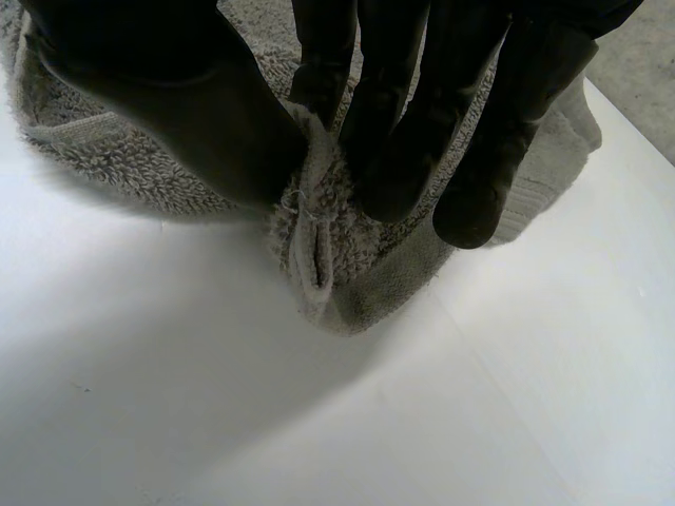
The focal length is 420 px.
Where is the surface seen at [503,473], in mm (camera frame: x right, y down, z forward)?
(68, 90, 165)

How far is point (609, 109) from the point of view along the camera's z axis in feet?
1.801

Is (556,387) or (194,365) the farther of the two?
(556,387)

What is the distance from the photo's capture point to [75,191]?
0.140m

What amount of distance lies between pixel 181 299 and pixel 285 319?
0.121ft

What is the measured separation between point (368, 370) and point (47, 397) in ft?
0.338

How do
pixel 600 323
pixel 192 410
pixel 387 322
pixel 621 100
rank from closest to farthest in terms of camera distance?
pixel 192 410 < pixel 387 322 < pixel 600 323 < pixel 621 100

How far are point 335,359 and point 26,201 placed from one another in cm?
11.7

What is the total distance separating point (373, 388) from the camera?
0.156 meters

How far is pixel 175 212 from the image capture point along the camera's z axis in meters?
0.149

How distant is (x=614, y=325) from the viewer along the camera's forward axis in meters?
0.250

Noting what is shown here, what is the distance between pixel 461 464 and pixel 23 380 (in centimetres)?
14.9

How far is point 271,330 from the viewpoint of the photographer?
14.8 cm

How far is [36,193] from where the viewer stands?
13.5cm

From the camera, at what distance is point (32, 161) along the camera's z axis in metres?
0.139

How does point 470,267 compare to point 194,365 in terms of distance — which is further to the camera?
point 470,267

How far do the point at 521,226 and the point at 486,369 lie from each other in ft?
0.355

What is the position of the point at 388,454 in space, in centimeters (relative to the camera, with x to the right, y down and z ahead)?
(1.9, 7.3, 14.7)

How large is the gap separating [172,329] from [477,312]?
0.139 m

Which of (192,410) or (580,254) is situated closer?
(192,410)

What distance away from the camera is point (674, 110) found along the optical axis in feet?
1.746

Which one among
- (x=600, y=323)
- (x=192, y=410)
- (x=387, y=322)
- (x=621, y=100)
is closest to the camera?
(x=192, y=410)

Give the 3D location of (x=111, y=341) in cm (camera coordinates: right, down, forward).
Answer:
(-6.7, 2.8, 12.5)
